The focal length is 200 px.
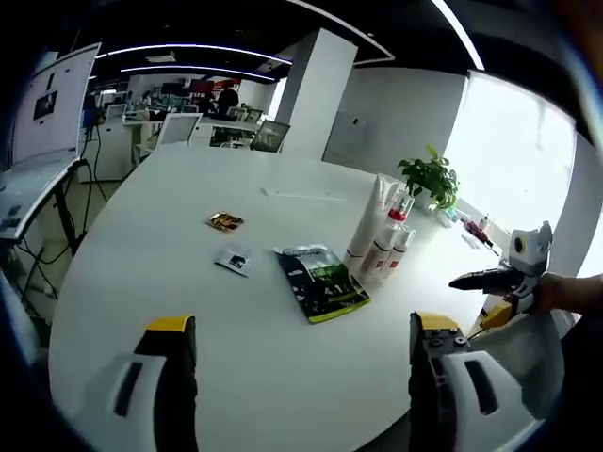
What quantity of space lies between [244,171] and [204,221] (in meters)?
0.37

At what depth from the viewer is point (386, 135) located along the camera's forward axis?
106.43 inches

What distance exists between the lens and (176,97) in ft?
10.66

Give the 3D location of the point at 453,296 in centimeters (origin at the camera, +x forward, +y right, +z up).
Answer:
(37.3, 37.1, -17.5)

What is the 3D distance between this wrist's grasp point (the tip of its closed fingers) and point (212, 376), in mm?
142

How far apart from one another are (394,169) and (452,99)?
1449 mm

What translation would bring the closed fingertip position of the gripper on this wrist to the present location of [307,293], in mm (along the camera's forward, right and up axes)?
(161, 6, -50)

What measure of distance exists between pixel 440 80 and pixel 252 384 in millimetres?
3404

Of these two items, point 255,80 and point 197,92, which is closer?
point 197,92

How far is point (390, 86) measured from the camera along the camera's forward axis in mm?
2500

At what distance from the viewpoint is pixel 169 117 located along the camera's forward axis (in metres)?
1.08

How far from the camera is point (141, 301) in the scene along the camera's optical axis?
17.9cm

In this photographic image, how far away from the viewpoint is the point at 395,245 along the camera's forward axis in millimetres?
310

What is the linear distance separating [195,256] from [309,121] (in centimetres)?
289.2

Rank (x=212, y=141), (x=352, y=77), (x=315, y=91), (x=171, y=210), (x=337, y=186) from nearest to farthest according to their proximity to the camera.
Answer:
1. (x=171, y=210)
2. (x=337, y=186)
3. (x=212, y=141)
4. (x=315, y=91)
5. (x=352, y=77)

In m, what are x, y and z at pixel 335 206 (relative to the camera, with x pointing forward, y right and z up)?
(0.625, 0.097, 0.062)

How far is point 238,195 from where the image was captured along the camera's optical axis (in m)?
0.51

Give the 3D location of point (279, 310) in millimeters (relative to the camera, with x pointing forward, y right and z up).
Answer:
(250, -35, -113)

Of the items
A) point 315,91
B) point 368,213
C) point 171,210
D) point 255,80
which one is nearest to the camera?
point 368,213

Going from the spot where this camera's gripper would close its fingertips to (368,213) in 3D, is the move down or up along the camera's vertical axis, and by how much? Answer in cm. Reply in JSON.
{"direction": "up", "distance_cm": 7.2}

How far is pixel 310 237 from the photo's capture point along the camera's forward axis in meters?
0.43

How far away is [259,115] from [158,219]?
3.73m

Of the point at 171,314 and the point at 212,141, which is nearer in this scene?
the point at 171,314

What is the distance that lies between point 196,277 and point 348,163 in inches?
139.03

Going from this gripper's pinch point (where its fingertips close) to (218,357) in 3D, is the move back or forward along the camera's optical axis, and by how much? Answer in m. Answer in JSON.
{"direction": "forward", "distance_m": 0.043}

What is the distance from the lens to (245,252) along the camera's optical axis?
1.075 ft

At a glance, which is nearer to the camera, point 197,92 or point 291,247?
point 291,247
